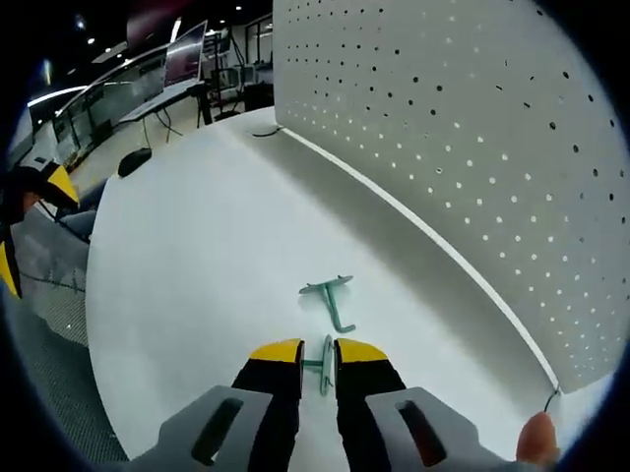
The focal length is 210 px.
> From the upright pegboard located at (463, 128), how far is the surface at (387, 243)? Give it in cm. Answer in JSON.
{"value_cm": 13.8}
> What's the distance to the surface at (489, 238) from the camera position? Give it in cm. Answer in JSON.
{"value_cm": 15.0}
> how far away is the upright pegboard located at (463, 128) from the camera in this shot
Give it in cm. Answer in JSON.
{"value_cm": 12.5}
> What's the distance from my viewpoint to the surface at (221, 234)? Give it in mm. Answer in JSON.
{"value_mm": 205}
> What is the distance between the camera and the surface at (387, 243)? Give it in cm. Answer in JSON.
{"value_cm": 20.7}
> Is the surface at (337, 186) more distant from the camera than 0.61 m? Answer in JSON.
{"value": false}
